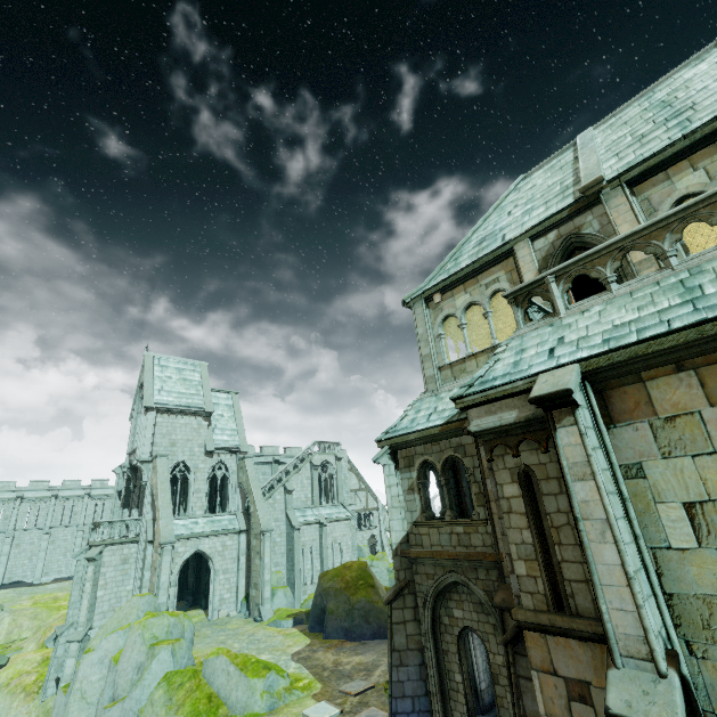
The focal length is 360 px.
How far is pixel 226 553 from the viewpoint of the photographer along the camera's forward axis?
2896 cm

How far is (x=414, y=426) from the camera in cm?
1215

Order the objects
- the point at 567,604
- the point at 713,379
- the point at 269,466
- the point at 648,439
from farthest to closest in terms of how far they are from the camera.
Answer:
1. the point at 269,466
2. the point at 567,604
3. the point at 648,439
4. the point at 713,379

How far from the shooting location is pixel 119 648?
62.7 ft

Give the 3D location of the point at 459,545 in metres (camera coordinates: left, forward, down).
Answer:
(-2.87, 10.39, 5.32)

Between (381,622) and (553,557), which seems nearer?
(553,557)

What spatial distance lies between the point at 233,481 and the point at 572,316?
31.0m

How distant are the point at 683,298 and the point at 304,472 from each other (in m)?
35.7

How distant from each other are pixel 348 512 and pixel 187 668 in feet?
73.6

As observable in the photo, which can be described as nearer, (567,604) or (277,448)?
(567,604)

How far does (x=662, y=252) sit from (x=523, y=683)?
869cm

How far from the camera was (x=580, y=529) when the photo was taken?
5.75 m

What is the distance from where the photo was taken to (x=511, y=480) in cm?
753

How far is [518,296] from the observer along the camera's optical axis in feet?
30.0

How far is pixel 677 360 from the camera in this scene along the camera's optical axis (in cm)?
577

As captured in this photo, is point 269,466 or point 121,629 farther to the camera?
point 269,466

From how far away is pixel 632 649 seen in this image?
5069 millimetres

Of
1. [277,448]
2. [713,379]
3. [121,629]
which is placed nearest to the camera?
[713,379]

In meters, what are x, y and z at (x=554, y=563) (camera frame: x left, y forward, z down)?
(-3.57, 6.67, 3.74)

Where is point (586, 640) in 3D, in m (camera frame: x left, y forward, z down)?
(-3.73, 6.00, 4.61)

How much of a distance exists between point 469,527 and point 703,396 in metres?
6.66

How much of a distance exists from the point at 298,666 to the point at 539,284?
19902 mm

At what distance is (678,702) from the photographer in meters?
4.50
